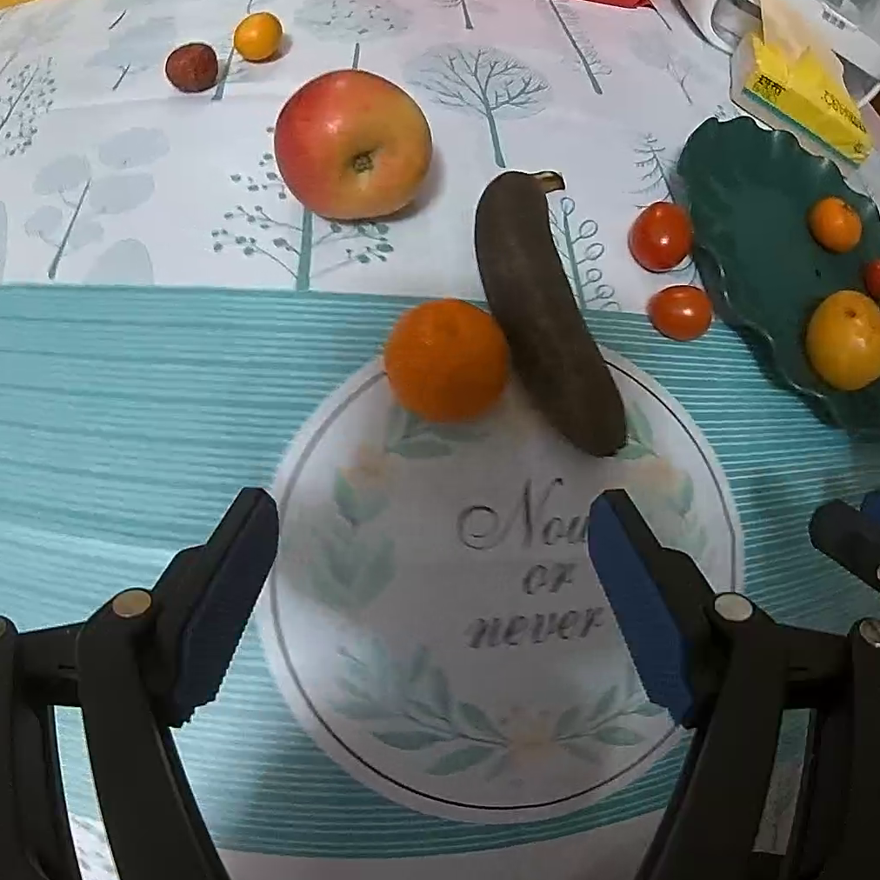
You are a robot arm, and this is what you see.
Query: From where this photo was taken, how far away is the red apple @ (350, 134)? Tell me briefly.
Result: That's 7.9 in.
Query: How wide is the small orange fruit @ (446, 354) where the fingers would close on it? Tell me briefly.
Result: It's about 1.8 in across.
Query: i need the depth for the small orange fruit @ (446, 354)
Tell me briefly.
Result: Around 7.2 in.
